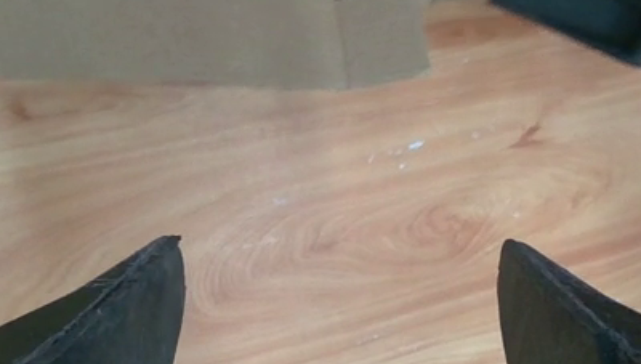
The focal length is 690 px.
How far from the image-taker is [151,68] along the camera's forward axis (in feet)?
0.982

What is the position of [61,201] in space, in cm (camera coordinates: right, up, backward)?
(-10.6, -0.8, -28.9)

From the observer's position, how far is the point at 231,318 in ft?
1.064

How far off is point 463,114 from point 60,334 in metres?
0.302

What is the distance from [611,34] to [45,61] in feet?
0.757

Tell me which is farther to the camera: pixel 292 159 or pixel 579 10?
pixel 292 159

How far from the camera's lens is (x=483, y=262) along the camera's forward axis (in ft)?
1.250

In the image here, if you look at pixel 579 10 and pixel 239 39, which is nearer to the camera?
pixel 579 10

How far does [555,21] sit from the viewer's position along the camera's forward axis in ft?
0.961

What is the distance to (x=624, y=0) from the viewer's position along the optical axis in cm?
27.4

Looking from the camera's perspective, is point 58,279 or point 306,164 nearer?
point 58,279

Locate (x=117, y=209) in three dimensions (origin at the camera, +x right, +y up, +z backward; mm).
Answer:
(-86, -12, -299)

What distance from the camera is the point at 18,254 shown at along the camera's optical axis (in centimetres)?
28.4

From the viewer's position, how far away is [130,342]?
11.3 centimetres

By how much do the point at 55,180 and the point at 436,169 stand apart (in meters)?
0.186

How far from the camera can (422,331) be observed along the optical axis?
14.51 inches

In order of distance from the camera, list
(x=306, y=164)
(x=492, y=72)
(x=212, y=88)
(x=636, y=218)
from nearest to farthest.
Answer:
(x=212, y=88)
(x=306, y=164)
(x=492, y=72)
(x=636, y=218)

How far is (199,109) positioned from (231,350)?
0.112m

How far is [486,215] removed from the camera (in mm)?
380

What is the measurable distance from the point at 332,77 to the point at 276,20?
0.038 metres

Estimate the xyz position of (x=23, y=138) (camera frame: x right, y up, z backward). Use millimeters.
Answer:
(-119, 17, -281)

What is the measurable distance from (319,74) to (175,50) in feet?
0.227

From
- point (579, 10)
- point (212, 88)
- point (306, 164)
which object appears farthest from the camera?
point (306, 164)
